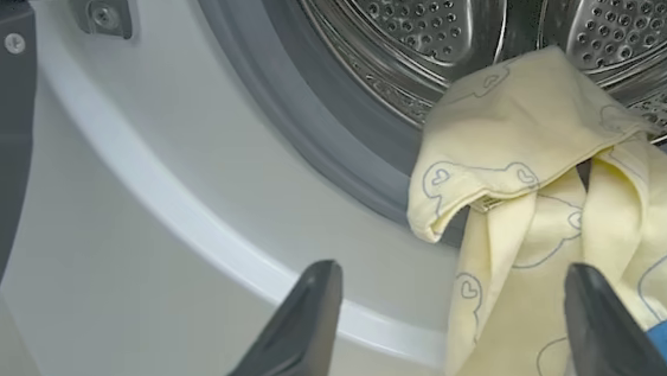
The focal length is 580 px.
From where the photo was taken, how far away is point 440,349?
337mm

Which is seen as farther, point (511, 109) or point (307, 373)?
point (511, 109)

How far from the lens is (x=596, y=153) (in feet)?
0.982

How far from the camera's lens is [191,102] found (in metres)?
0.298

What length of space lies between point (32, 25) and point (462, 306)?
0.220m

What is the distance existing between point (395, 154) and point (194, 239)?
0.114 metres

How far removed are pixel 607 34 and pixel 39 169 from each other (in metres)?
0.515

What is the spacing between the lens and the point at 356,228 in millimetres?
317

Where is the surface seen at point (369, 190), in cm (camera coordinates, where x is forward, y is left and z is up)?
(29.8, -1.8, -0.1)

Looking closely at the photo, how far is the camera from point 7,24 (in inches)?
9.18

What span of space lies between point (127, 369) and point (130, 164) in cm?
16.3

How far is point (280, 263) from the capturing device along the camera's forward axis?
1.116 ft

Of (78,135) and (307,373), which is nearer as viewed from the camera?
(307,373)

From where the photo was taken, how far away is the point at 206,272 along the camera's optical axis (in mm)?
330

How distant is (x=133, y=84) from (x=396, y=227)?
143 mm

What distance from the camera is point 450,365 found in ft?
0.970

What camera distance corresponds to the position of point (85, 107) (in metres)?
0.300

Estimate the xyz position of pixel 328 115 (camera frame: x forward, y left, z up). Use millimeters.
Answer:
(285, 1, 34)

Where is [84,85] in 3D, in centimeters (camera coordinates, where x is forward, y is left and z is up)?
(30.0, 11.3, 4.7)

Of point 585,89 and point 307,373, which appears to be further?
point 585,89

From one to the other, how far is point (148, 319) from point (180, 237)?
0.251 feet
